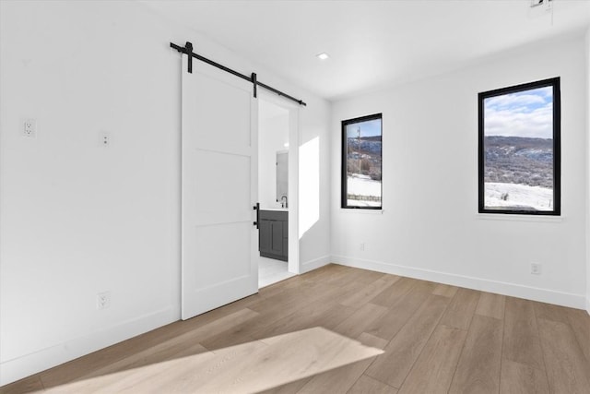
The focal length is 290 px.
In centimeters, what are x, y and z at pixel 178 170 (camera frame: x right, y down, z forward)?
(-109, -25, 267)

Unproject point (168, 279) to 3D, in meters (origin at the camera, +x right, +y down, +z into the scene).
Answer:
(-1.15, 0.75, 2.61)

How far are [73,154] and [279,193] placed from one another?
4.15 m

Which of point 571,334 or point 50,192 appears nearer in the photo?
point 50,192

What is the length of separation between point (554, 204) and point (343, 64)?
2.82 metres

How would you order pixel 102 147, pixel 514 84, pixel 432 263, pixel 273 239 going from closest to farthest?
pixel 102 147 < pixel 514 84 < pixel 432 263 < pixel 273 239

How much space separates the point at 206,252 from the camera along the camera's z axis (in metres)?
2.89

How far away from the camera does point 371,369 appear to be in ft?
6.32

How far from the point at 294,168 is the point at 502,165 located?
264 cm

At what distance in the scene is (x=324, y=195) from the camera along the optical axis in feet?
15.6

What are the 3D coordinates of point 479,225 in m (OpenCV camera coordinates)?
(2.27, 0.35, 3.52)

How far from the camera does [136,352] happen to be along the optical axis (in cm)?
214

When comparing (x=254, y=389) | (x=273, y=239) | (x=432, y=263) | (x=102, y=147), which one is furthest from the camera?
(x=273, y=239)

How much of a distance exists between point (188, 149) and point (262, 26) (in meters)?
1.36

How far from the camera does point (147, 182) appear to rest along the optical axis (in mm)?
2449

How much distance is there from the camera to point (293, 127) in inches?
169

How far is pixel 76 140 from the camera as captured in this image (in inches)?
81.3

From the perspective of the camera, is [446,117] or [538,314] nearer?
[538,314]

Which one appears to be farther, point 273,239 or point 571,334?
point 273,239

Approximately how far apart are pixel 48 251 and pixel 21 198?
1.25 ft

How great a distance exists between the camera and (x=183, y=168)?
8.77 feet

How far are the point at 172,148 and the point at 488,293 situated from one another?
12.5 ft

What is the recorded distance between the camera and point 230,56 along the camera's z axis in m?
3.13
